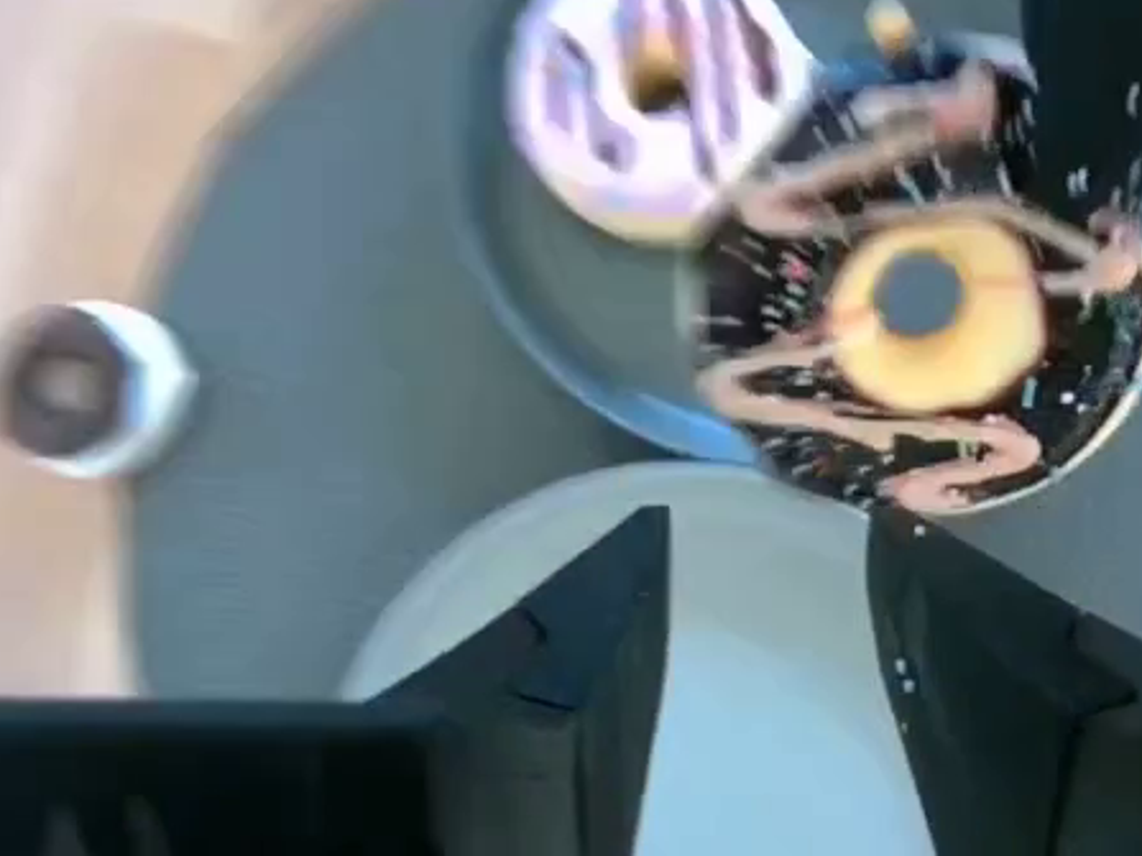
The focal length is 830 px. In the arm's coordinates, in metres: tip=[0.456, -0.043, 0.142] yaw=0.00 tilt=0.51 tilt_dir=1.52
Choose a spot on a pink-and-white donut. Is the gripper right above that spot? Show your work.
Pink-and-white donut: at (650, 90)
Spot straight below the gripper: (722, 543)
Offset right in the picture ~ -0.020 m
Offset up in the picture ~ 0.124 m
Picture right, in the arm's axes = (cos(yaw), sin(yaw)) = (cos(0.00), sin(0.00)) = (1.000, 0.000)
Picture up, in the arm's axes = (-sin(yaw), cos(yaw)) = (0.000, 1.000)
Move = offset right * picture right + offset up * picture up = -0.020 * (1.000, 0.000) + 0.124 * (0.000, 1.000) = (-0.020, 0.124) m
New position = tip + move = (0.456, -0.043) + (-0.020, 0.124) = (0.436, 0.081) m
Distance to move = sqrt((-0.020)**2 + 0.124**2) = 0.126 m
Lined up (within 0.02 m)? 0.126 >= 0.02, so no
